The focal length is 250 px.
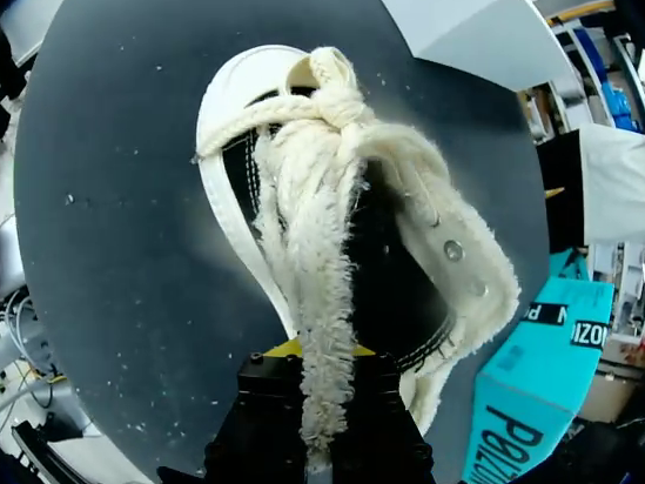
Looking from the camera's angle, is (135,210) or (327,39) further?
(327,39)

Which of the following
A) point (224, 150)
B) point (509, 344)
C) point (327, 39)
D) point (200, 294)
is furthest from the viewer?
point (509, 344)

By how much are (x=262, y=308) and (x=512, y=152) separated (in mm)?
370

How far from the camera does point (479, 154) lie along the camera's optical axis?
0.225 m

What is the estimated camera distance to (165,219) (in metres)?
0.123

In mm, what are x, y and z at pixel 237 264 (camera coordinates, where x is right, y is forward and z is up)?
(-50, 140, -14)

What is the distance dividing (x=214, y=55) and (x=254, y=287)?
16.3cm

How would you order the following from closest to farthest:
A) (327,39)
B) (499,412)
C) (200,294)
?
(200,294) → (327,39) → (499,412)

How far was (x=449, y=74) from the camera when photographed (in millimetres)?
210

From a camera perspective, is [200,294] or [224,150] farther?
[200,294]

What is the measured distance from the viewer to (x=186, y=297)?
12.9 centimetres

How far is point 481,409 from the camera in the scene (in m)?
0.232

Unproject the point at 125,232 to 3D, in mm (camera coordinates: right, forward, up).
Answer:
(-117, 114, 6)

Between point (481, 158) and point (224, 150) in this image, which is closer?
point (224, 150)

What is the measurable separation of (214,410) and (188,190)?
0.149m

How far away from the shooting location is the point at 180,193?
0.414 feet

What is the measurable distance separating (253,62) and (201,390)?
212 mm

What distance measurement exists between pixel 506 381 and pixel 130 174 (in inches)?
15.77

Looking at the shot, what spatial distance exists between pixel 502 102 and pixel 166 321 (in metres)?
0.470

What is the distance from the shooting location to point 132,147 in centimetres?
11.2

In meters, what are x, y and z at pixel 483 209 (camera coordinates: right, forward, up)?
(0.173, 0.225, 0.035)

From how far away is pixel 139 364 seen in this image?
115 millimetres

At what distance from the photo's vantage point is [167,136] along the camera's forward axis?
12.1cm
